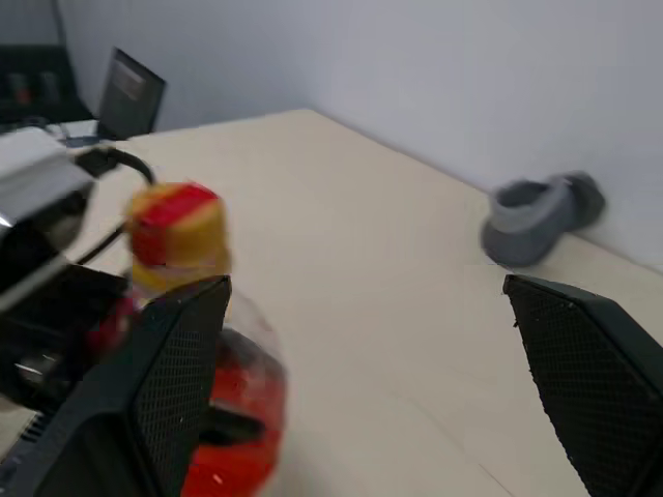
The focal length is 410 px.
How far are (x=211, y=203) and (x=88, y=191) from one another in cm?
5.0

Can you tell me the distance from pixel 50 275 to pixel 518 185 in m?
0.505

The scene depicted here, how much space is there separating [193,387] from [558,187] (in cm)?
46.6

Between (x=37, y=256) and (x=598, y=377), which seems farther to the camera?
(x=37, y=256)

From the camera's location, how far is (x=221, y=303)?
0.321 feet

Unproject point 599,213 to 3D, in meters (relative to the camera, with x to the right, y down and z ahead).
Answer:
(0.338, -0.048, 0.511)

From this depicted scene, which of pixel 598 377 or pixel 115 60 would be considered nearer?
pixel 598 377

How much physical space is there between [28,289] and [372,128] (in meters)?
0.708

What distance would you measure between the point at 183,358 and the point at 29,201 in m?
0.081

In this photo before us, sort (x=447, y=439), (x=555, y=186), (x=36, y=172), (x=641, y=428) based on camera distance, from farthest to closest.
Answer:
(x=555, y=186) → (x=447, y=439) → (x=36, y=172) → (x=641, y=428)

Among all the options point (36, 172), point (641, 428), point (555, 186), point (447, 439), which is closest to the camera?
point (641, 428)

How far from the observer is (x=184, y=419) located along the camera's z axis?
0.239ft

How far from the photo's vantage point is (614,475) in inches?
2.56

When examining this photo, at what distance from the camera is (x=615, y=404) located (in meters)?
0.065

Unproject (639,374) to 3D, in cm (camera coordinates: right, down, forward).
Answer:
(4.7, 1.9, 6.2)

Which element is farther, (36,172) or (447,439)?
(447,439)

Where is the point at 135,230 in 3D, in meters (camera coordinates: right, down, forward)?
(-0.053, -0.006, 0.108)

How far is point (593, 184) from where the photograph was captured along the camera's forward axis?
501 millimetres

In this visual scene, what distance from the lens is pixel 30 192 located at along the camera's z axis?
11.6 centimetres

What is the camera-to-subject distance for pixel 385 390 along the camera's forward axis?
12.55 inches

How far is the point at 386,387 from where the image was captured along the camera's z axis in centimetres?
32.2

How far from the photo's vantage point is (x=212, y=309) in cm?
9.2
